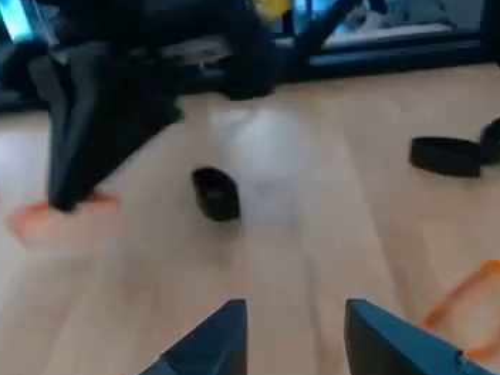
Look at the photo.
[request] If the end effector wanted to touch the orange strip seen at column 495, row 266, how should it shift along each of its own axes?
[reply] 12.4 centimeters to the right, 4.3 centimeters down, 14.3 centimeters forward.
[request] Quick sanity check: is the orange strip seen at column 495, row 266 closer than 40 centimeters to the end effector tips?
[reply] Yep.
